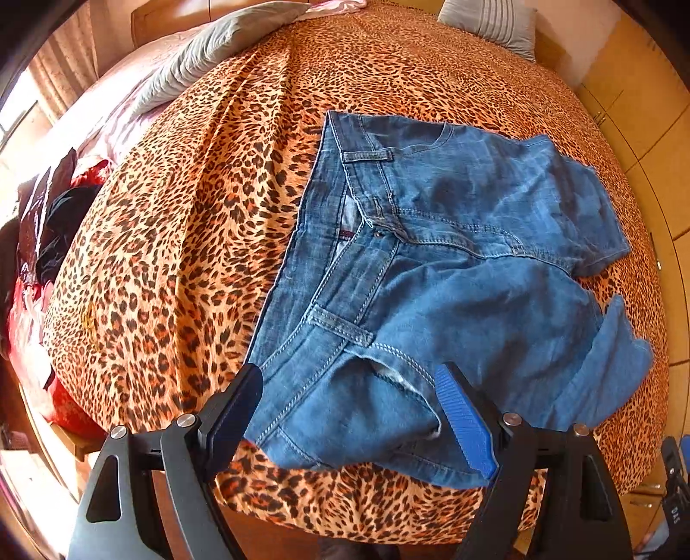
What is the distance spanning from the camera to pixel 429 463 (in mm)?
197

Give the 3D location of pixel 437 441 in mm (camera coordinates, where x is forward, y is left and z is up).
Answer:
(196, -80, -131)

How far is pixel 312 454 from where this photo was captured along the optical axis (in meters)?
0.170

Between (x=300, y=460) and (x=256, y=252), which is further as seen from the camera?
(x=256, y=252)

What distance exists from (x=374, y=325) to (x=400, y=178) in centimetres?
16.2

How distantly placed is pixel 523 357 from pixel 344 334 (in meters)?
0.178

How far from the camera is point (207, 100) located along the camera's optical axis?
32.1cm

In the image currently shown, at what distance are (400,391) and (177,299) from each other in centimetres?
21.7

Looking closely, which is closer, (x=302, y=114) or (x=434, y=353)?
(x=434, y=353)

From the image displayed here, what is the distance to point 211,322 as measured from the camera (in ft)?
0.732

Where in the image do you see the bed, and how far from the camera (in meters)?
[172,224], 0.246 meters

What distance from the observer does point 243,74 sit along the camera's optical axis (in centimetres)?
34.3

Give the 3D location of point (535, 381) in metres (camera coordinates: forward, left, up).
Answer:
(0.209, -0.193, -0.090)

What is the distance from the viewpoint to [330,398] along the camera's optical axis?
7.25 inches

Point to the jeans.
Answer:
(431, 276)

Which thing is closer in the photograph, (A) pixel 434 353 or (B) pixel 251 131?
(A) pixel 434 353

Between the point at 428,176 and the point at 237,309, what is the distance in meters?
0.241

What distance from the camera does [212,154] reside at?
0.276m

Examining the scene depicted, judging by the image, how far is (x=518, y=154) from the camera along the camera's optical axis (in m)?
0.315
